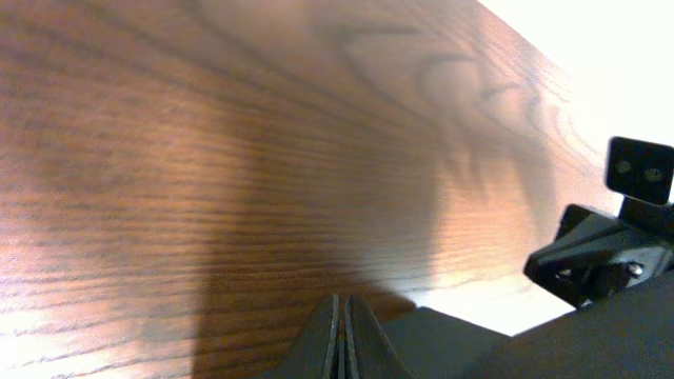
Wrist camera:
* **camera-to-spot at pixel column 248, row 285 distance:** 20.2 cm
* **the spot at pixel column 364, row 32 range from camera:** 25.3 cm
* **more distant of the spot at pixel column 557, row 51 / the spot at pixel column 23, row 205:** The spot at pixel column 557, row 51
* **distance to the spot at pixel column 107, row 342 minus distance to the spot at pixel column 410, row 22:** -12.9 cm
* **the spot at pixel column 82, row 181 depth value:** 14.7 cm
